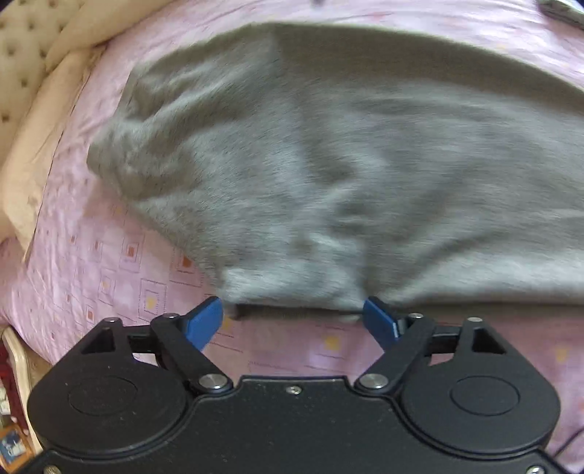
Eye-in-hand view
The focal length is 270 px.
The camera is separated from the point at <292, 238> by 0.176 metres.
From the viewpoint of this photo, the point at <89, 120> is 0.368 metres away.
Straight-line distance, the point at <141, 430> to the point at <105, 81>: 0.655 metres.
